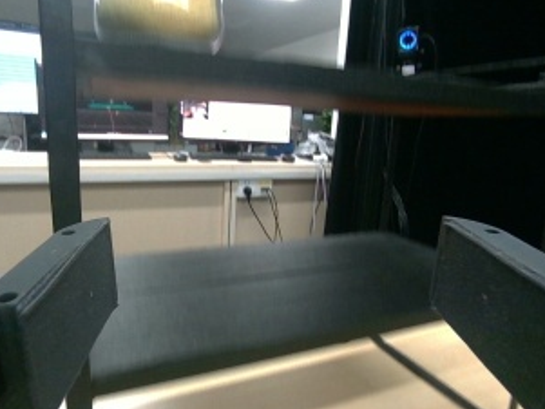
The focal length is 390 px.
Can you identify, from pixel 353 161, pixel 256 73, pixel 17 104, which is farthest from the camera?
pixel 17 104

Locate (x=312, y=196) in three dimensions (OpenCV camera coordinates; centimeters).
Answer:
(18.6, -3.8, 189.5)

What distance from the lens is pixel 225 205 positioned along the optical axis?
1.663 metres

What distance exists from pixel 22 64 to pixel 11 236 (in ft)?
7.747

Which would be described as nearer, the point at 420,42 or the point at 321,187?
the point at 420,42

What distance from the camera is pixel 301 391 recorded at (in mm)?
385

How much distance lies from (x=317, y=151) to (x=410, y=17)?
82.7 centimetres

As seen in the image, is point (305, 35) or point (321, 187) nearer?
point (321, 187)

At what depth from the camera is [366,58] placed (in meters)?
1.387

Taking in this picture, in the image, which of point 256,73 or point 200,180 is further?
point 200,180

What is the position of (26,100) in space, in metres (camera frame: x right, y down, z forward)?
(-2.006, -0.850, 3.058)

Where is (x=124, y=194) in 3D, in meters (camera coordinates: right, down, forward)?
(-0.561, -0.038, 1.448)

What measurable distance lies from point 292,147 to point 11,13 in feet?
11.807

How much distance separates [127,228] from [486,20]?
1.346 m

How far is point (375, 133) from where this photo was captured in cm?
137.4

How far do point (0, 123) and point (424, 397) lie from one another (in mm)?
4295

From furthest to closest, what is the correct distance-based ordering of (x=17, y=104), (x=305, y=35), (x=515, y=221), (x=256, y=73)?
1. (x=305, y=35)
2. (x=17, y=104)
3. (x=515, y=221)
4. (x=256, y=73)

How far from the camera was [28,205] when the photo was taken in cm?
129.8

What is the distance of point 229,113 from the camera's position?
2.012 meters

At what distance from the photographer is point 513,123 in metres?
1.114

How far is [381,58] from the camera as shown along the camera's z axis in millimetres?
1325

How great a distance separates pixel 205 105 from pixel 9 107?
206.4cm

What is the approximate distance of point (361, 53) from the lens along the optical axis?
139.0 cm
